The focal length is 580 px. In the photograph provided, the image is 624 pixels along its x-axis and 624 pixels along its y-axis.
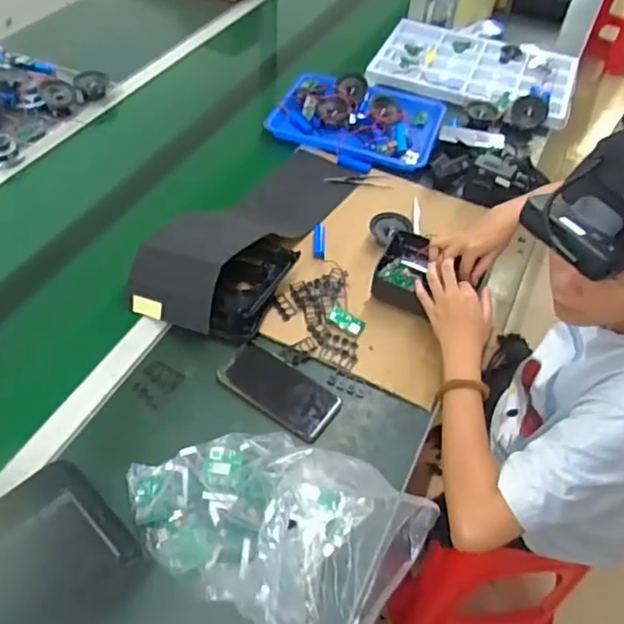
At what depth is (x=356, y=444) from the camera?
2.530 ft

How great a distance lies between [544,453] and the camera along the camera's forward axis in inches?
25.64

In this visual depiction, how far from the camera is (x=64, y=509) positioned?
654 millimetres

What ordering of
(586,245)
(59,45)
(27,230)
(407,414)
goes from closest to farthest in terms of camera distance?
(586,245) → (407,414) → (27,230) → (59,45)

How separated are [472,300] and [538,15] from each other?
1.387 meters

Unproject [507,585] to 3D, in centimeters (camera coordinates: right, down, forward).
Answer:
(46.0, 64.1, 136.9)

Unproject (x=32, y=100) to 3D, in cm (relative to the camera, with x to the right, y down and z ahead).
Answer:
(-56.2, -42.5, 117.3)

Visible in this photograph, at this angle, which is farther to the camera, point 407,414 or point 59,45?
point 59,45

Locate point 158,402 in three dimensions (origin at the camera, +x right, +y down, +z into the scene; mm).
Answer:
(-208, 122, 789)

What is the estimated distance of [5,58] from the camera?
4.147 feet

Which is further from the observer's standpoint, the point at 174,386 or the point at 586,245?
the point at 174,386

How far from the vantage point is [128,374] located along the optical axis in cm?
80.8

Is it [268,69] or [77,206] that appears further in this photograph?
[268,69]

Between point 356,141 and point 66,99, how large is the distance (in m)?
0.606

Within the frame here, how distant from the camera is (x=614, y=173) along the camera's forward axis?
0.566 meters

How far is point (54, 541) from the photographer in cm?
63.9

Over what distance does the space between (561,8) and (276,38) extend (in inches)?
33.11

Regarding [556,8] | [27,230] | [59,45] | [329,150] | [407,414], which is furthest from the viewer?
[556,8]

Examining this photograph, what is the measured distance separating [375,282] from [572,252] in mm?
426

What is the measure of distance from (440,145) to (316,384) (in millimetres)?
595

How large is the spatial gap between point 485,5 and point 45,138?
122.1 cm

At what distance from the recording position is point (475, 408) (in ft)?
2.368

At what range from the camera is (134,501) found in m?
0.677
